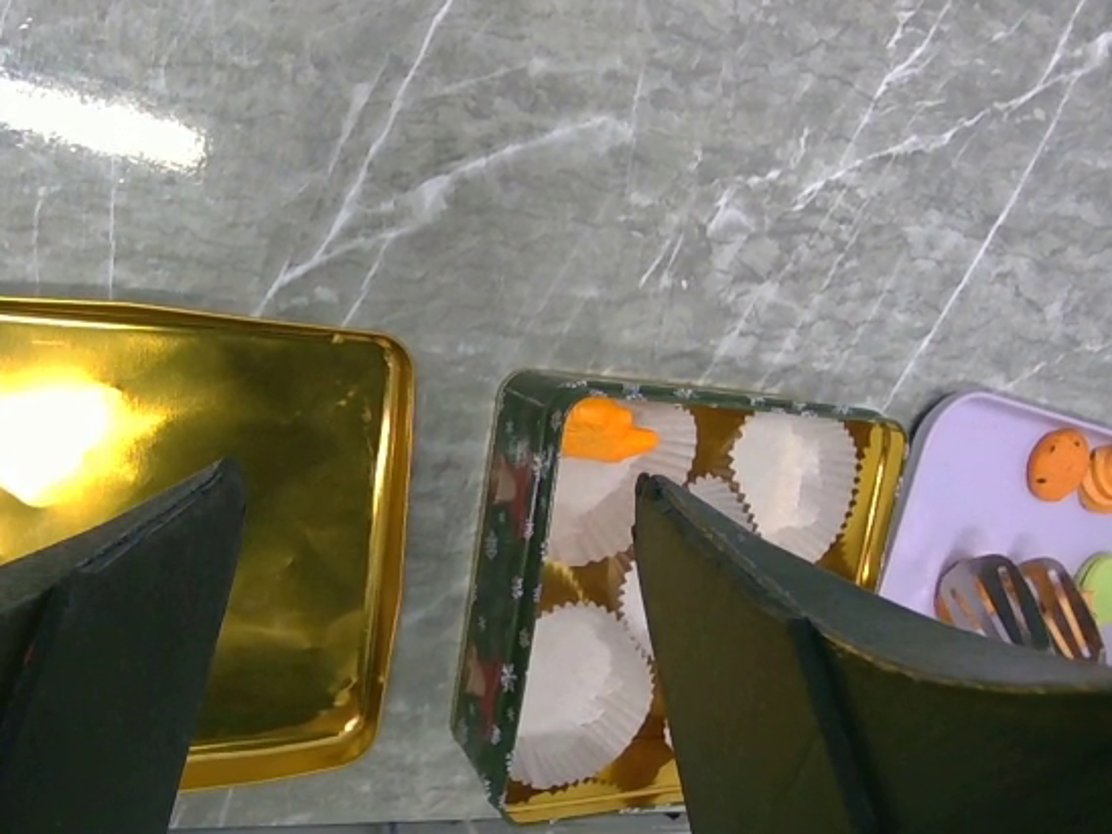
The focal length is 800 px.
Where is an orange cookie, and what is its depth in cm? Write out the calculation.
Pixel: (1060, 459)
Edges: (1058, 431), (1058, 500)
Span in the image = 500 - 431 = 69 px
Physical span ~ 4.1 cm
Depth = focal length * physical span / span in the image = 800 * 4.1 / 69 = 47.5 cm
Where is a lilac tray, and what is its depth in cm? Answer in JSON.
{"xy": [968, 504], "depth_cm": 43.2}
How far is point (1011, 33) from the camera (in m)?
0.393
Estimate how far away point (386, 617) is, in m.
0.319
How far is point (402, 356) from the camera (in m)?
0.299
